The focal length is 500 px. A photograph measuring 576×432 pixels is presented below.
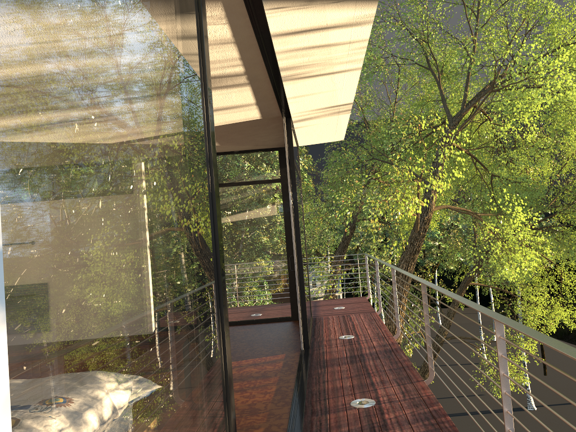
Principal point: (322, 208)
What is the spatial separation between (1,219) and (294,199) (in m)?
4.98

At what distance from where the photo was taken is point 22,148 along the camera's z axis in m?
0.38

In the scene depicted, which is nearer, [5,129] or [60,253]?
[5,129]

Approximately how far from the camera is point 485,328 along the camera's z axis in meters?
2.44

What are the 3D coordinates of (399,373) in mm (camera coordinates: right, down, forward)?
(630, 1357, 4083)

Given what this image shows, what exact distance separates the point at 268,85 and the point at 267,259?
3.42 m

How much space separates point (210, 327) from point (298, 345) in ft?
15.5

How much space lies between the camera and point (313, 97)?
16.1 feet

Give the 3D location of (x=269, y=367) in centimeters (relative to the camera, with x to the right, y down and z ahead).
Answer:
(-50, 148, 466)

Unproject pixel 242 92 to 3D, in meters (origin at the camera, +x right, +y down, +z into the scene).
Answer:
(-0.68, -0.98, 4.21)

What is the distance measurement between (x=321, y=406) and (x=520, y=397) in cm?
3270

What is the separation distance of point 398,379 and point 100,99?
149 inches

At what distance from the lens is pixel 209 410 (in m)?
0.89

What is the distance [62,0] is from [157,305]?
38 cm

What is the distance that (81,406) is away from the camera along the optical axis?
44 cm

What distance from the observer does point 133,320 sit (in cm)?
57

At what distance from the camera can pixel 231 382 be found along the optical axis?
1.07 metres

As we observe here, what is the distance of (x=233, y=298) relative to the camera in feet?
23.2

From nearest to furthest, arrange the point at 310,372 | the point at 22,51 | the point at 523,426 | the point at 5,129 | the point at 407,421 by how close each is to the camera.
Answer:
the point at 5,129 < the point at 22,51 < the point at 523,426 < the point at 407,421 < the point at 310,372

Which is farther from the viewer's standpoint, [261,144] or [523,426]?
[261,144]

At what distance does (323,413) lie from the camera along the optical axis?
334 centimetres

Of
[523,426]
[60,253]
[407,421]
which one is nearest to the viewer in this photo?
[60,253]

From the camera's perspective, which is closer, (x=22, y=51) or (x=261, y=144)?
(x=22, y=51)
